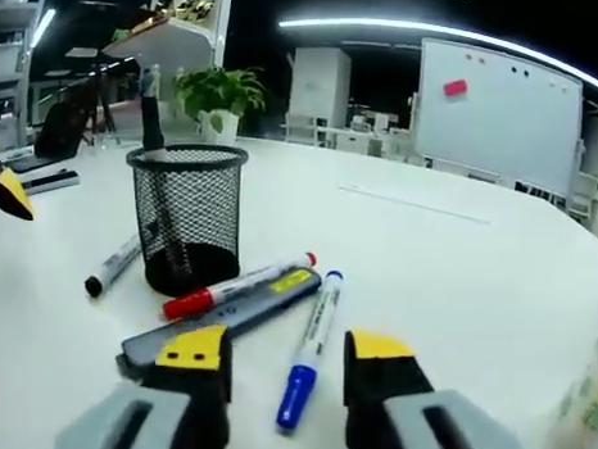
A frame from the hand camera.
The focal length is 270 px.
[request] Can you tell if the black-capped whiteboard marker seen at (x=112, y=266) is closer to the camera than the potted plant seen at (x=214, y=99)? Return a boolean.
[reply] True
[request] Which has the lower depth value, the red marker seen at (x=240, y=285) or the dark grey laser pointer seen at (x=221, y=317)? Tell me briefly.
[reply] The dark grey laser pointer sits closer.
[request] Range to the blue marker seen at (x=311, y=348)? Tell me briefly.
[reply] Estimated at 13.7cm.
[request] Tell me how far into the scene pixel (x=356, y=67) sits, measured from the camera. Tell me briefly.
[reply] It's 472.7cm away.
[request] Distance from pixel (x=452, y=71) to the black-capped whiteboard marker seen at (x=112, y=266)? Tell me briefly.
[reply] Looks like 136.1cm.
[request] From the dark grey laser pointer seen at (x=221, y=317), how far is the potted plant seen at (x=214, y=99)? Tell me briefly.
[reply] That's roughly 86.0cm.
